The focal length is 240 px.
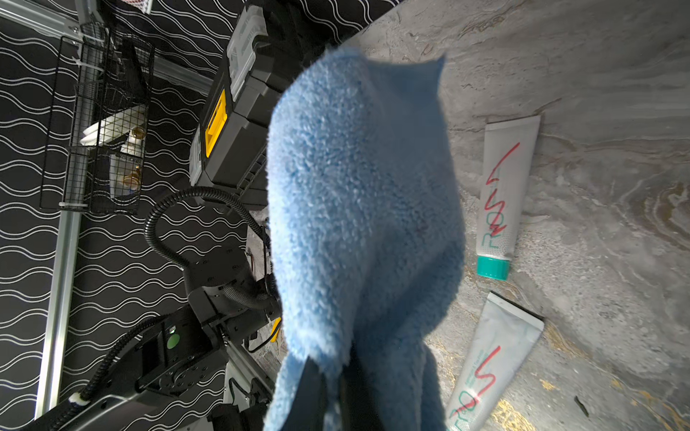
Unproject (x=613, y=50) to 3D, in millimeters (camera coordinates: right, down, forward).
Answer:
(247, -134, 214)

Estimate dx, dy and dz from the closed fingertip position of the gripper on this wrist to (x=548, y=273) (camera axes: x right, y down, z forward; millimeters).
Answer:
(205, 5, 137)

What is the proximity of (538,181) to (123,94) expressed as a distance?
807mm

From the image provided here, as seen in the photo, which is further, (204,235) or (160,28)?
(204,235)

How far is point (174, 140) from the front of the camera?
0.69 m

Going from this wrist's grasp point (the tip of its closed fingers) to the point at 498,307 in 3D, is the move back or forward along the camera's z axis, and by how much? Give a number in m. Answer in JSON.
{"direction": "forward", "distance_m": 0.164}

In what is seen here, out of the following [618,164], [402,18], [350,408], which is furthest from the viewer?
[402,18]

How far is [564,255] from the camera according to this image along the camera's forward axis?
0.741 feet

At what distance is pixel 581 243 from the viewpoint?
21.8 cm

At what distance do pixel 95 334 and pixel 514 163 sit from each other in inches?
35.40

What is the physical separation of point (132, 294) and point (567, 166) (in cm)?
88.7

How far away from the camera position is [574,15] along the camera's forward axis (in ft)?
0.77

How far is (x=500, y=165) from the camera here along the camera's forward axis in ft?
0.89

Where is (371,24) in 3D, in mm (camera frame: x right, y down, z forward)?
(65, -322, 443)

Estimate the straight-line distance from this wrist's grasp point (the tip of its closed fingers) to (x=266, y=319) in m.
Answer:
0.29

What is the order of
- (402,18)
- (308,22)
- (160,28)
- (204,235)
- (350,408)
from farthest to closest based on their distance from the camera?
(204,235) → (160,28) → (308,22) → (402,18) → (350,408)

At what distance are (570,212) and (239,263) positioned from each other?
1.153 ft

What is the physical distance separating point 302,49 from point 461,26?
0.767 feet

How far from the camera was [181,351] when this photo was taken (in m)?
0.29

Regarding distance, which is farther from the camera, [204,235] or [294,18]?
[204,235]

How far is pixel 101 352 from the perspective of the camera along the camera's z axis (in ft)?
1.93

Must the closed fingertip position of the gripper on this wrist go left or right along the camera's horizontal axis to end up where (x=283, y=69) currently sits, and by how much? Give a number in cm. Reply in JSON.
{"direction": "left", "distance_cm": 7.8}

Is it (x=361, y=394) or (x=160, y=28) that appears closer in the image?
(x=361, y=394)

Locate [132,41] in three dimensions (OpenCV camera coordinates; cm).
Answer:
(-46.8, -36.7, 55.3)

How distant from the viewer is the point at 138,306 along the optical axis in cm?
63.7

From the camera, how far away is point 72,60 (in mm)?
554

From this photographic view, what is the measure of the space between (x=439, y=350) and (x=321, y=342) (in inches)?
11.23
